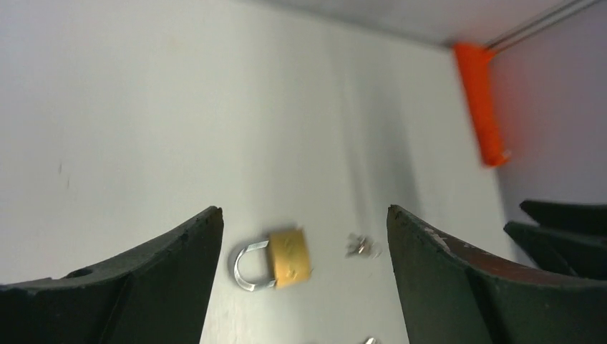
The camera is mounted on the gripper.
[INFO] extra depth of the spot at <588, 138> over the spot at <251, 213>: 23 centimetres
